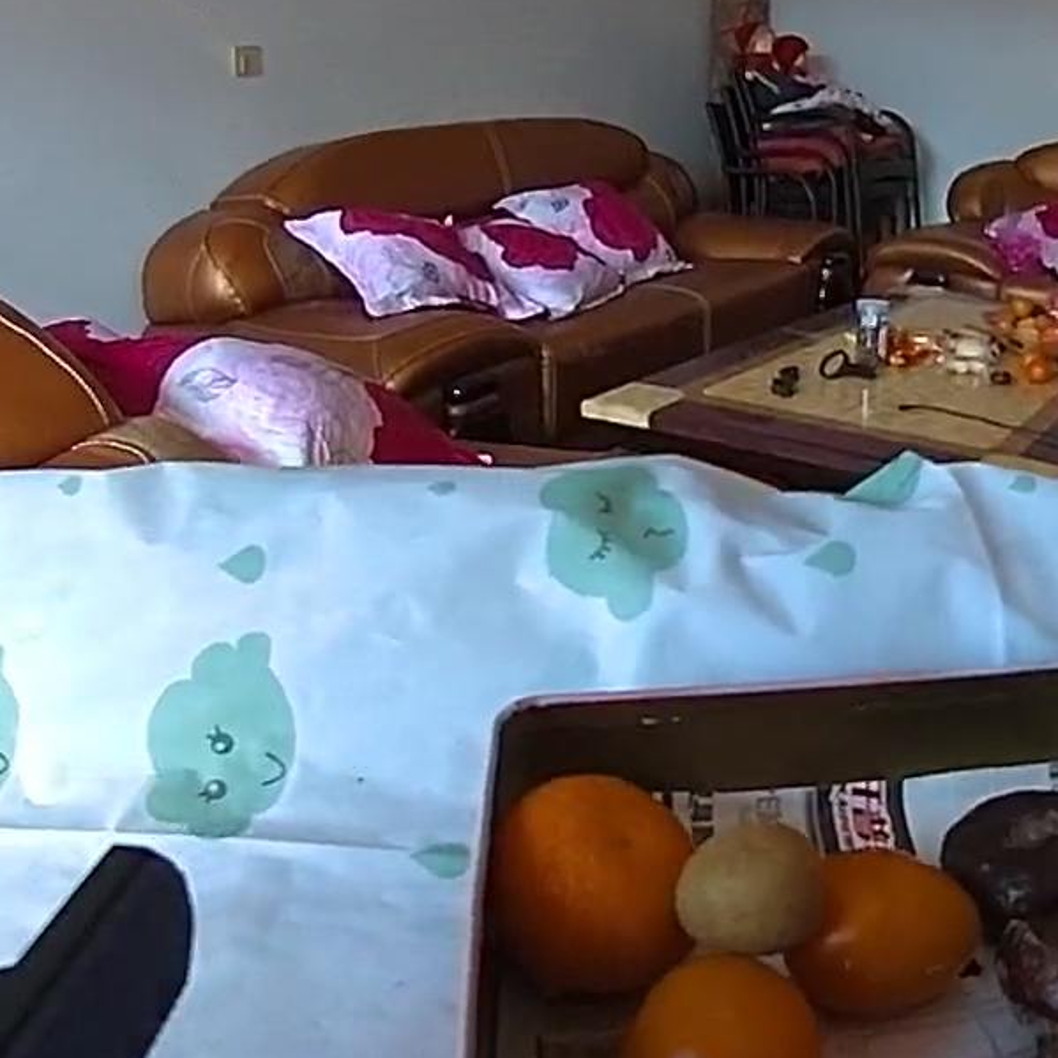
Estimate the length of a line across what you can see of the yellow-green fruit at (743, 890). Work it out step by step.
Actual size: about 2.8 cm
Opposite edges: (675, 890), (823, 890)
Size in pixels = 823 - 675 = 148 px
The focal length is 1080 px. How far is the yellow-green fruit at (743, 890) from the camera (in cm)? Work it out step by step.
Depth = focal length * actual size / size in pixels = 1080 * 2.8 / 148 = 20.4 cm
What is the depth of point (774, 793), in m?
0.264
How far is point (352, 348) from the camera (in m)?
2.051
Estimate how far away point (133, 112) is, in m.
2.338
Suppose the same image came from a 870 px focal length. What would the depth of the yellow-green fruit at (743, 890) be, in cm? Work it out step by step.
Depth = focal length * actual size / size in pixels = 870 * 2.8 / 148 = 16.5 cm
